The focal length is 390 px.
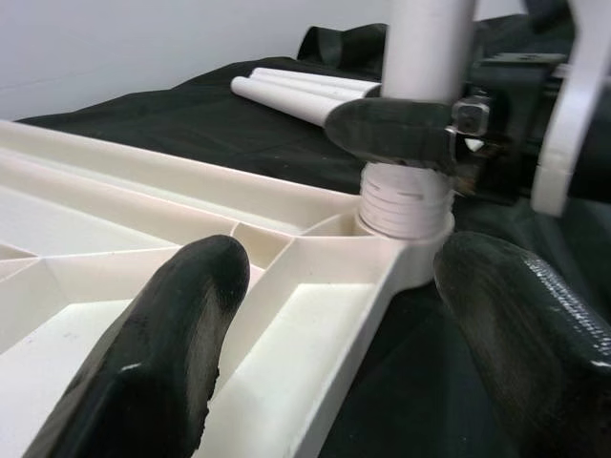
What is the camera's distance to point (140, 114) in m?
0.49

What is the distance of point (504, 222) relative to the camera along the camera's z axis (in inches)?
9.79

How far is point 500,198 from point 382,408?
0.10 meters

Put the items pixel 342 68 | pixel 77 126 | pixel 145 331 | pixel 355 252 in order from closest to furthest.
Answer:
pixel 145 331
pixel 355 252
pixel 77 126
pixel 342 68

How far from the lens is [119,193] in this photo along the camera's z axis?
26.1 centimetres

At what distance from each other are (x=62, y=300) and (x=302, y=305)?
0.410 feet

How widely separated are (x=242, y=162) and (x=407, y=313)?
0.23m

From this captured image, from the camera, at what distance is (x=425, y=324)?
0.18 m

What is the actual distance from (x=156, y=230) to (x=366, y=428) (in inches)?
7.02

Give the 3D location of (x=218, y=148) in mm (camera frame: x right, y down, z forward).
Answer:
(-97, -82, 395)

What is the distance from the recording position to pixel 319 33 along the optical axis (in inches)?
27.35

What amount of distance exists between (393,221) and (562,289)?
135 mm

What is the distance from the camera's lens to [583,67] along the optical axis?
0.13 m

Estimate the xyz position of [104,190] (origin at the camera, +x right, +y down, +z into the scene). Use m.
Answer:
(-0.146, -0.027, 0.269)

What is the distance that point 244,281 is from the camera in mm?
101

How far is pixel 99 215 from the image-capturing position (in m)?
0.27

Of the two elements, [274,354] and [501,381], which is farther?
[274,354]

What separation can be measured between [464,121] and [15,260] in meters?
0.24

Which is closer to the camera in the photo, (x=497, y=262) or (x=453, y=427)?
(x=497, y=262)

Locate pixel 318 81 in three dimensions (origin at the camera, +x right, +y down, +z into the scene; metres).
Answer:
(0.008, -0.190, 0.498)

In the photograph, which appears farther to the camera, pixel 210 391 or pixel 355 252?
pixel 355 252

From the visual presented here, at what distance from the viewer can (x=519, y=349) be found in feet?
0.22

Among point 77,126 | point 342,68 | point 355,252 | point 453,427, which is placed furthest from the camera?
point 342,68
